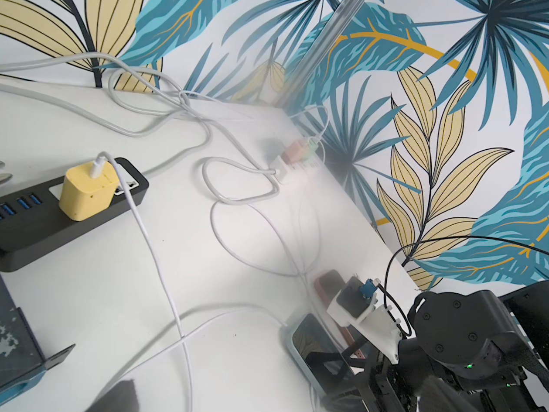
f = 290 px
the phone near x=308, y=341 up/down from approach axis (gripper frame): Down 231 mm
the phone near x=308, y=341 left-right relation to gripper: Right
